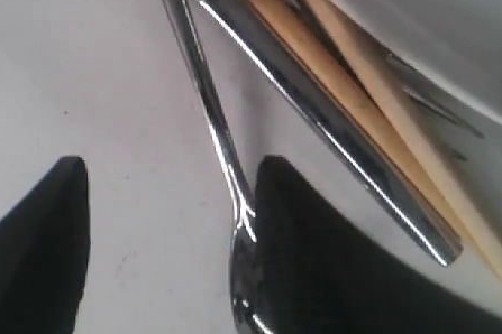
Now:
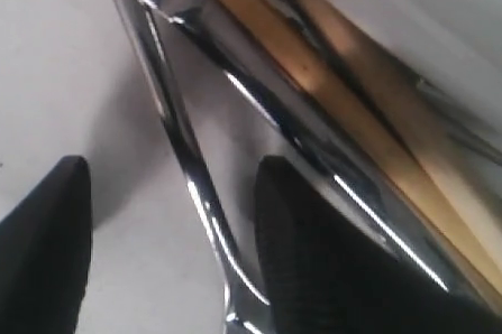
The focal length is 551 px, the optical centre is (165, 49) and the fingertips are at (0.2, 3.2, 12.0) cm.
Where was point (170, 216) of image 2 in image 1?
[194, 157]
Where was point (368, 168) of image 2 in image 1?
[347, 121]
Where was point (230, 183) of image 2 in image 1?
[242, 131]
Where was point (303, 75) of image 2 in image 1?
[298, 44]
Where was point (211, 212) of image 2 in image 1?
[226, 155]
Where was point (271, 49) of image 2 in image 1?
[274, 23]
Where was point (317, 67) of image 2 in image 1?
[309, 40]
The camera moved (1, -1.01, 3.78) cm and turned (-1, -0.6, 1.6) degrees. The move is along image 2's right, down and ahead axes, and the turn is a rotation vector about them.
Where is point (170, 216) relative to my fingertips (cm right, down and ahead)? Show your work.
In image 1: (194, 157)
Lens distortion: small
Without the rotation = (194, 157) rotated by (1, 0.6, -1.6) degrees = (203, 146)
Parallax in y = 146 − 216 = -70 px
Pixels from centre = 146 − 49 = 97 px
Depth = (focal length × move down − pixels from centre × move ahead) ÷ parallax = (551 × (-1.01) − 97 × 3.78) ÷ (-70) = (-556.51 − 366.66) ÷ (-70) = -923.17 ÷ (-70) = 13.2 cm
Right of the camera = (x − centre x) × depth ÷ focal length = (170 − 165) × 13.2 ÷ 551 = 0.1 cm
Down from the camera = (y − centre y) × depth ÷ focal length = (216 − 49) × 13.2 ÷ 551 = 4.0 cm
From the fingertips = (right, down, depth) − fingertips = (0.1, 4.0, 13.2) − (0.2, 3.2, 12.0) = (-0.1, 0.8, 1.2) cm
Between the fingers? maybe
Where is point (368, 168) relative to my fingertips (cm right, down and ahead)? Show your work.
In image 1: (347, 121)
Lens distortion: small
Without the rotation = (347, 121) rotated by (1, 0.6, -1.6) degrees = (355, 106)
Parallax in y = 106 − 168 = -62 px
Pixels from centre = 106 − 49 = 57 px
Depth = (focal length × move down − pixels from centre × move ahead) ÷ parallax = (551 × (-1.01) − 57 × 3.78) ÷ (-62) = (-556.51 − 215.46) ÷ (-62) = -771.97 ÷ (-62) = 12.5 cm
Right of the camera = (x − centre x) × depth ÷ focal length = (368 − 165) × 12.5 ÷ 551 = 4.6 cm
Down from the camera = (y − centre y) × depth ÷ focal length = (168 − 49) × 12.5 ÷ 551 = 2.7 cm
From the fingertips = (right, down, depth) − fingertips = (4.6, 2.7, 12.5) − (0.2, 3.2, 12.0) = (4.4, -0.5, 0.5) cm
Between the fingers? maybe
